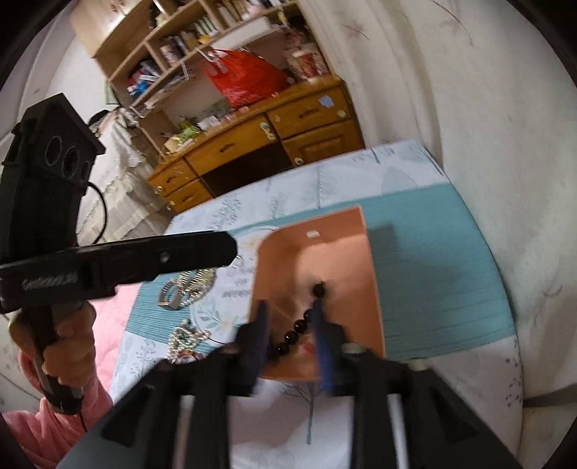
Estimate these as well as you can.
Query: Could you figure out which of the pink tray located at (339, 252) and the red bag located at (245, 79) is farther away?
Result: the red bag
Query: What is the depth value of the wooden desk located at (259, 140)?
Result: 90.7 centimetres
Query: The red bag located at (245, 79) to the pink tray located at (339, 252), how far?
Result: 96.7 centimetres
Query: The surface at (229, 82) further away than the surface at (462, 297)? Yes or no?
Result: yes
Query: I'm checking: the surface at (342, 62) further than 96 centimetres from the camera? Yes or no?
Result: no
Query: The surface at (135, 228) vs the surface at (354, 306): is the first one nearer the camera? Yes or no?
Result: no
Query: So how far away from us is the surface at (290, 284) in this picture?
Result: 27.0 centimetres
